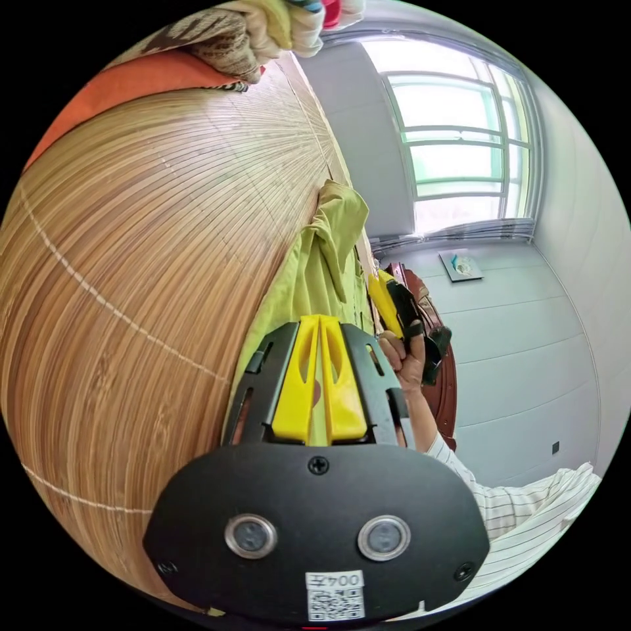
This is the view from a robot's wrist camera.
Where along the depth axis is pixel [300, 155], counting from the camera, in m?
0.23 m
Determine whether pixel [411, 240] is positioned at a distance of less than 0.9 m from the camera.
nope
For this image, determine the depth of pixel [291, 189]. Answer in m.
0.19 m
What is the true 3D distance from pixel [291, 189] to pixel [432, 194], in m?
2.40 m
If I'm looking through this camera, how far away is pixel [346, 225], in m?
0.30 m
